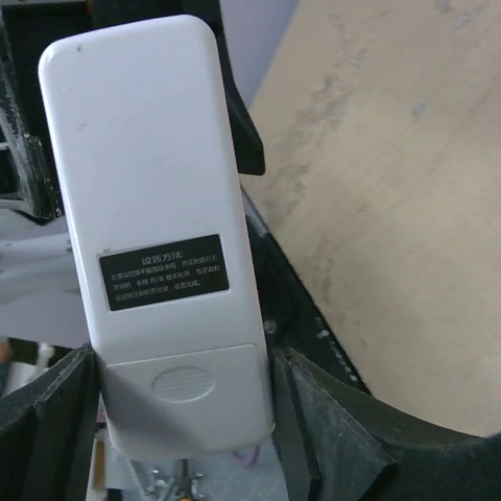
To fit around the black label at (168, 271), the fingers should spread 1.6 centimeters.
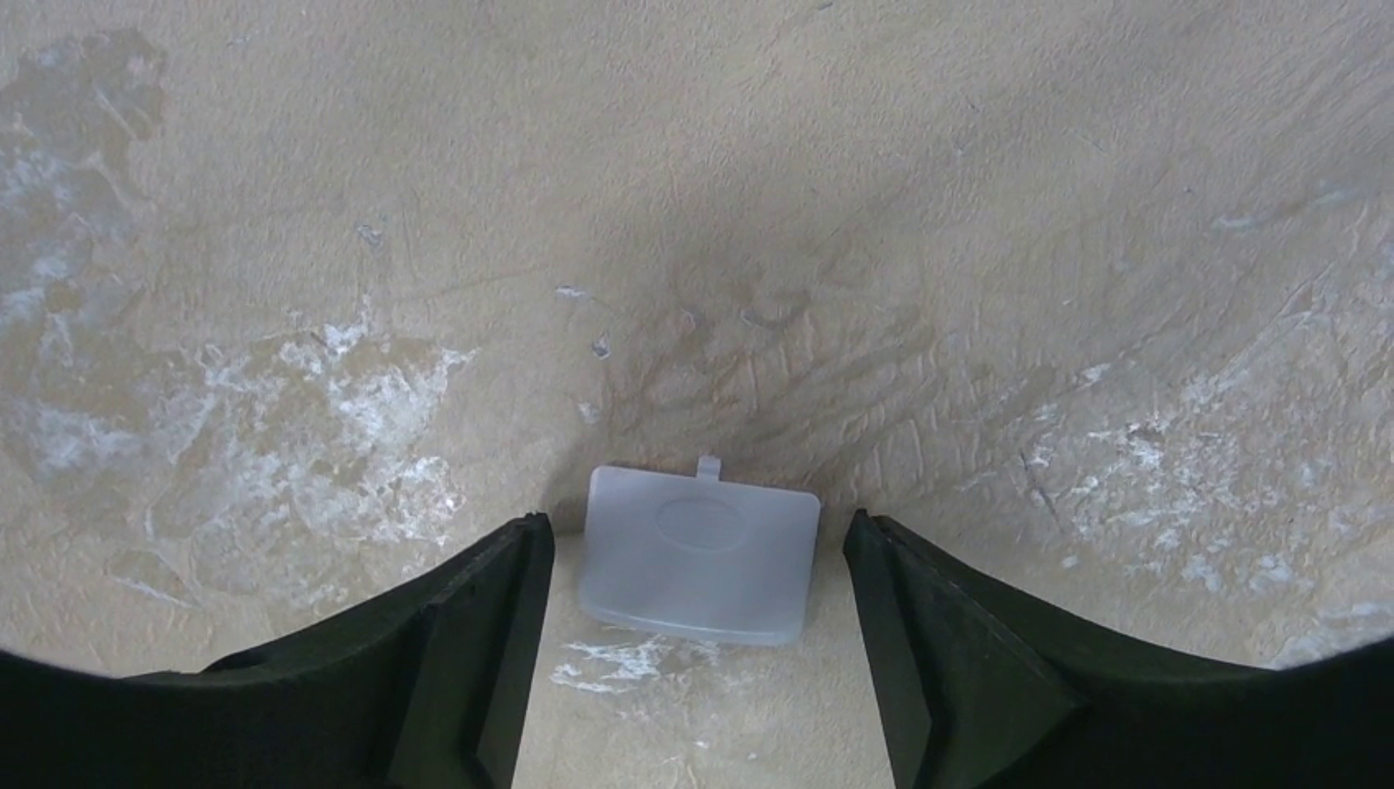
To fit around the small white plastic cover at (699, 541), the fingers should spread 4.8 centimeters.
